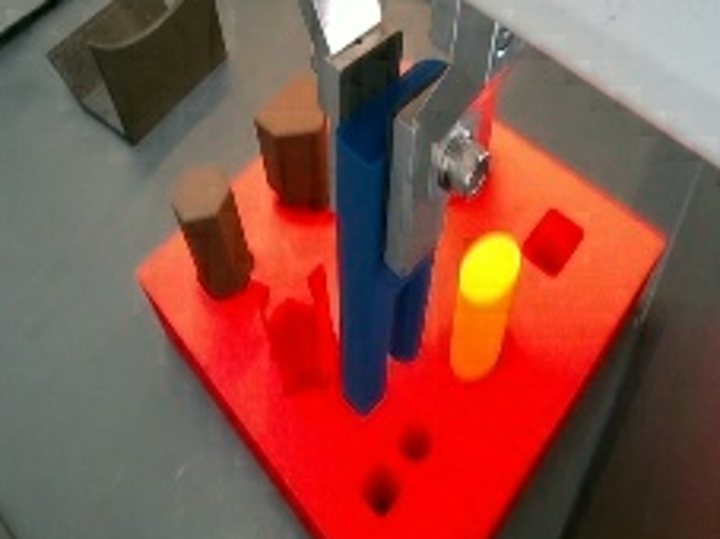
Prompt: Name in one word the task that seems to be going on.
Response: Insertion

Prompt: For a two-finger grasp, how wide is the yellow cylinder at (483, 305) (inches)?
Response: It measures about 1.0 inches.

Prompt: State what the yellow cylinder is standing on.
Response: The red board

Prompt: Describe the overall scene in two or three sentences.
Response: A metal gripper holds a blue piece over a bright red board with several holes in it. Two brown pegs and a yellow cylinder stand upright on the board. A dark brown part with a curved edge lies on the grey surface behind it.

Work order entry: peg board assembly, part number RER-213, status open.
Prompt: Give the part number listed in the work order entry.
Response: RER-213

